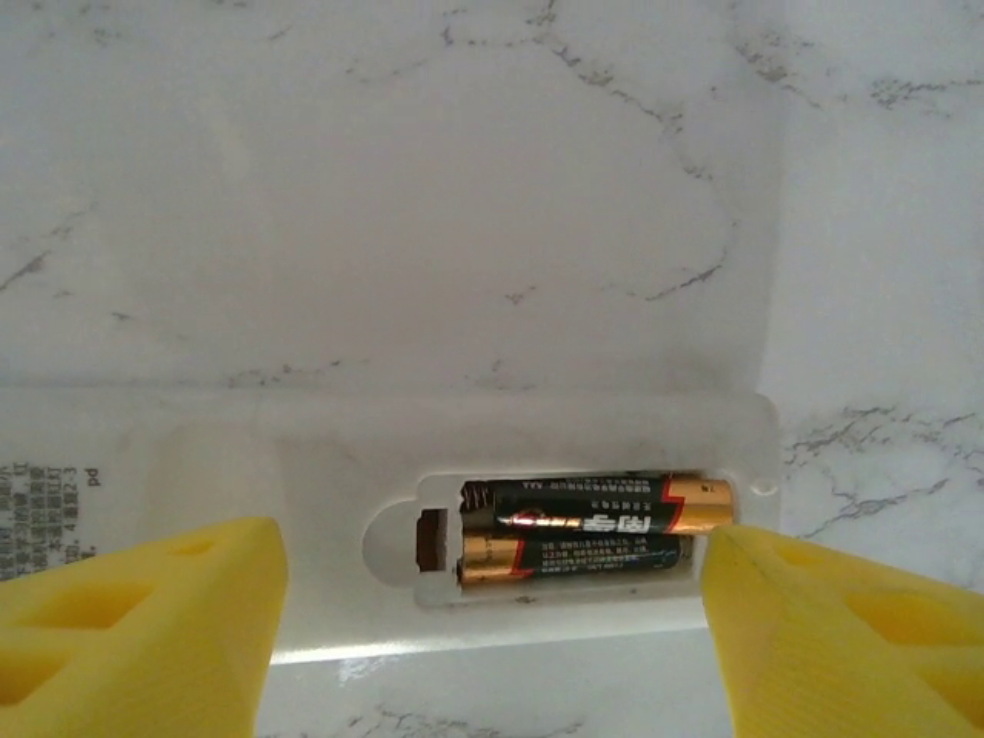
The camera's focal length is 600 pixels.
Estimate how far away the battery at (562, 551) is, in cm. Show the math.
Real size ≈ 4.6 cm
Edges: (460, 560), (693, 540)
Apparent size = sqrt((693 - 460)^2 + (560 - 540)^2) = 234 px
Depth = focal length * real size / apparent size = 600 * 4.6 / 234 = 11.8 cm
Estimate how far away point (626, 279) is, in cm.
12.8
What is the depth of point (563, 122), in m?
0.12
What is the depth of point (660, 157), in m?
0.13
